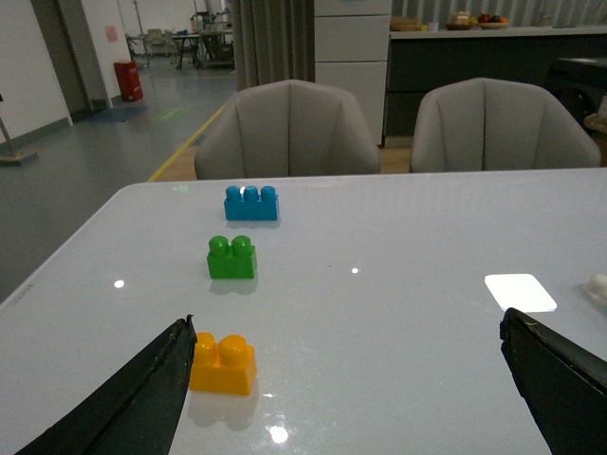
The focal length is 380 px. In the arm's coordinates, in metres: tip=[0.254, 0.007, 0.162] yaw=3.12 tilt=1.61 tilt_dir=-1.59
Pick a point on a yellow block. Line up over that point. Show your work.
Yellow block: at (222, 365)
Spot straight below the gripper: below the picture
Error right in the picture ~ -0.083 m
Error up in the picture ~ 0.184 m
Picture right, in the arm's axes = (cos(yaw), sin(yaw)) = (cos(3.12), sin(3.12)) = (-1.000, 0.022)
Picture up, in the arm's axes = (-sin(yaw), cos(yaw)) = (-0.022, -1.000)
Move = error right * picture right + error up * picture up = -0.083 * (-1.000, 0.022) + 0.184 * (-0.022, -1.000) = (0.079, -0.186) m
Target = tip + move = (0.254, 0.007) + (0.079, -0.186) = (0.333, -0.179) m
Distance to move = sqrt(0.079**2 + (-0.186)**2) = 0.202 m
Lined up before the move (within 0.02 m)? 0.202 >= 0.02, so no
